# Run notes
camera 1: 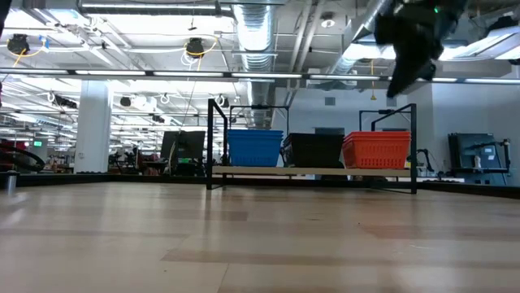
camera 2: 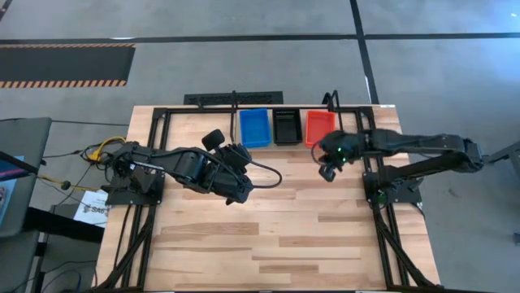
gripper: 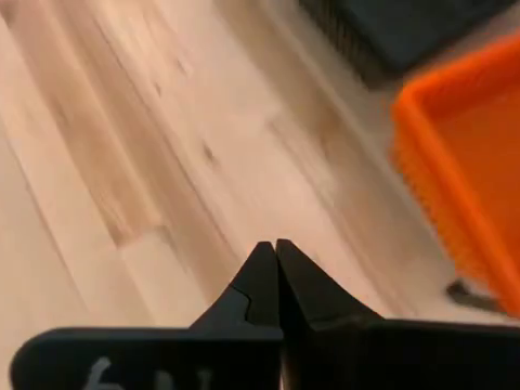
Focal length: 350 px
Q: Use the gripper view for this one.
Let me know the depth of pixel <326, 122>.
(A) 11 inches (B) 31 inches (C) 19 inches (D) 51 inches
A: (A) 11 inches
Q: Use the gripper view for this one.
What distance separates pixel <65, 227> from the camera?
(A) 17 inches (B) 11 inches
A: (B) 11 inches
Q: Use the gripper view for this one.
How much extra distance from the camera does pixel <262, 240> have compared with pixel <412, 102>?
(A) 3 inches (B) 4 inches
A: (B) 4 inches
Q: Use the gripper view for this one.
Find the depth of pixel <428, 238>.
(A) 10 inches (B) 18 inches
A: (A) 10 inches
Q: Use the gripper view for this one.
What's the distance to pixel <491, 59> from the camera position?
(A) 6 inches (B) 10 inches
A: (A) 6 inches
